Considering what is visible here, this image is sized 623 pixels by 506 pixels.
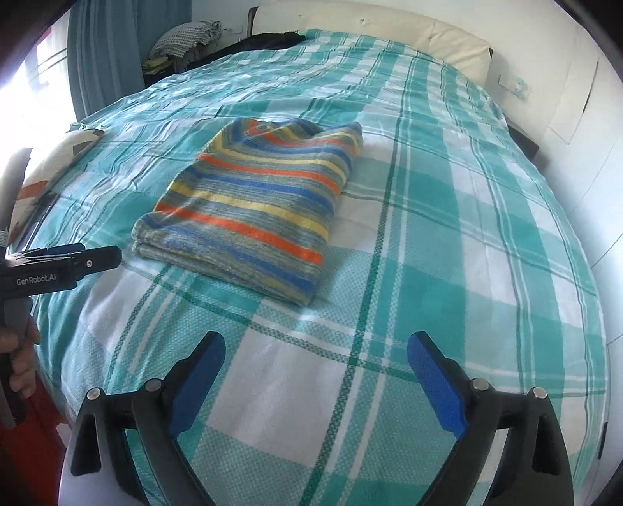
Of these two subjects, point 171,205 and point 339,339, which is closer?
point 339,339

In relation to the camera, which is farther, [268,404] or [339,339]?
[339,339]

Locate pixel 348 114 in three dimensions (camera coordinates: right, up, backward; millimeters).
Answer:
(63, 290, -385)

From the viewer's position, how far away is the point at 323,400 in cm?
13.8

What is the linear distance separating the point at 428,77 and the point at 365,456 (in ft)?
4.558

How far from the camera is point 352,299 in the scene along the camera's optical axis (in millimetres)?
180

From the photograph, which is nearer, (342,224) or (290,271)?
(290,271)

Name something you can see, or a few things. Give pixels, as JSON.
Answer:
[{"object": "patterned cushion", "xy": [51, 167]}, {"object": "pale headboard", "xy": [428, 43]}]

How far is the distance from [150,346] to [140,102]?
945 millimetres

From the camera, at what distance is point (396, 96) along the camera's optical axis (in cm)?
60.9

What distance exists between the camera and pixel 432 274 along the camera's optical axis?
20.0 centimetres

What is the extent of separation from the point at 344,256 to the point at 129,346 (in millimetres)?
197

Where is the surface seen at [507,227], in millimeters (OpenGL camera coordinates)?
(271, 56, -254)

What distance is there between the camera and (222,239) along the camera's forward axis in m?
0.187

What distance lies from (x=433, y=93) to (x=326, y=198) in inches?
38.53

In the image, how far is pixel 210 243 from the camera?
18.5cm

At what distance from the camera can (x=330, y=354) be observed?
0.511 ft

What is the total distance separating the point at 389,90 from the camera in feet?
2.116
